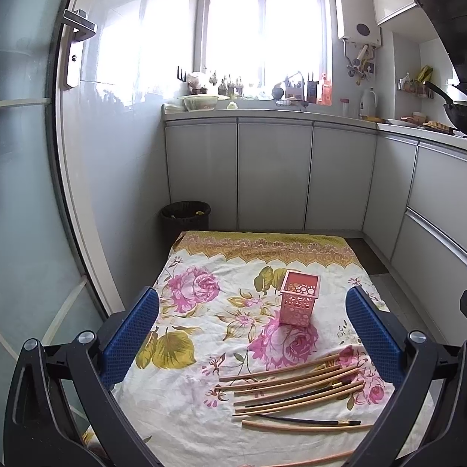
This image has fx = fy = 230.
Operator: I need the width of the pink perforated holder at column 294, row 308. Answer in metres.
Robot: about 0.070 metres
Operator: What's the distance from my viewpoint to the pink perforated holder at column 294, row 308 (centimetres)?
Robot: about 46.3 centimetres
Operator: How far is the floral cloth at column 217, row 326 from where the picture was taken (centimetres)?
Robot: about 48.0 centimetres
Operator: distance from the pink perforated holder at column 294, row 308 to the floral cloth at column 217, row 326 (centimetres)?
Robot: about 17.6 centimetres
